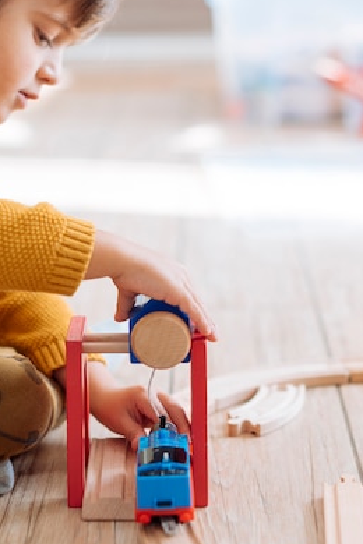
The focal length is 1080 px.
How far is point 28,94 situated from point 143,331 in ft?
0.98

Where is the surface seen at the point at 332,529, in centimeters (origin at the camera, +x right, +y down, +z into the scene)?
(12, 20, 85)

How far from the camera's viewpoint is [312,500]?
3.01ft

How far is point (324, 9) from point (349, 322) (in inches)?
53.9

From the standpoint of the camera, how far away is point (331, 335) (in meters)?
1.29

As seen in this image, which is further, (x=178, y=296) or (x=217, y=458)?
(x=217, y=458)

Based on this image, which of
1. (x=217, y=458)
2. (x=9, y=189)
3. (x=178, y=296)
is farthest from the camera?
(x=9, y=189)

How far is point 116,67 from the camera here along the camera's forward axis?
3.22 metres

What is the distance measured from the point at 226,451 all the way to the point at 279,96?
5.18 feet

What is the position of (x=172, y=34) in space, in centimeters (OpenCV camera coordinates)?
(-3, -71, 323)

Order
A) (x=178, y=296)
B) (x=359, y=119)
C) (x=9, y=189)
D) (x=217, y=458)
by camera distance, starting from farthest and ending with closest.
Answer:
(x=359, y=119), (x=9, y=189), (x=217, y=458), (x=178, y=296)

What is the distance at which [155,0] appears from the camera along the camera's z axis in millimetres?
3112

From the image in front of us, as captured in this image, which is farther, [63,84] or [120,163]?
[63,84]

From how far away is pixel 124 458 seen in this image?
0.96 meters

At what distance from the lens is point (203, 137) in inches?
90.9

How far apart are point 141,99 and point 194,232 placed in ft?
3.63

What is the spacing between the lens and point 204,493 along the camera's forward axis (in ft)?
2.93

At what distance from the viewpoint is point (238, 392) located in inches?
43.5

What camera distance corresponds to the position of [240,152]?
219cm

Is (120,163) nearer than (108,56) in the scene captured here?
Yes

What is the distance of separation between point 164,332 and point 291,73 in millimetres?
1720

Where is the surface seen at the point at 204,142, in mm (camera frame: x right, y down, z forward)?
(48, -269, 2259)

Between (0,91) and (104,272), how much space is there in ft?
0.78
